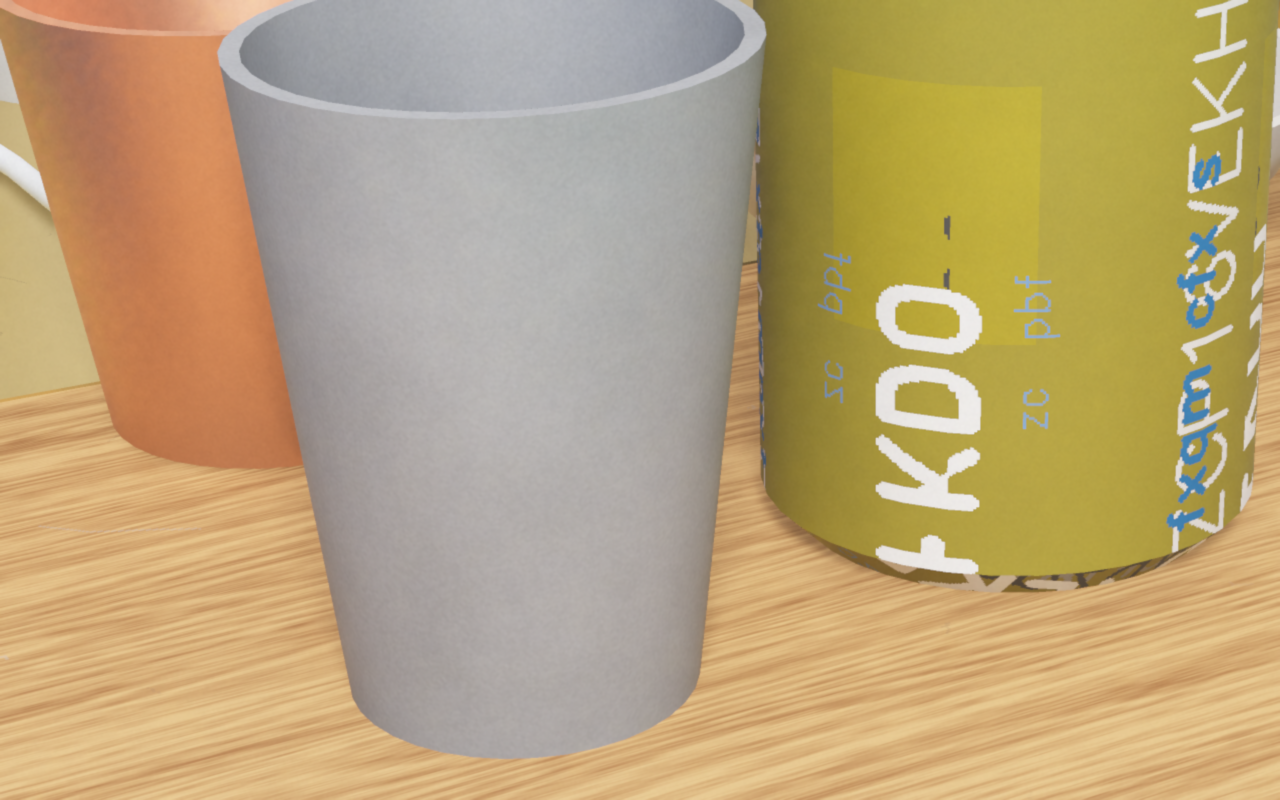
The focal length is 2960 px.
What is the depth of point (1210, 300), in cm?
46.2
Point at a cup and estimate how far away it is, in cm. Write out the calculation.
Location: (506, 341)
Endpoints: (286, 379), (730, 379)
Size in pixels = 730 - 286 = 444 px
Actual size ≈ 6.4 cm
Depth = focal length × actual size / size in pixels = 2960 × 6.4 / 444 = 42.7 cm
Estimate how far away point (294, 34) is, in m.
0.436
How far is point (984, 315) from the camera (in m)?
0.453
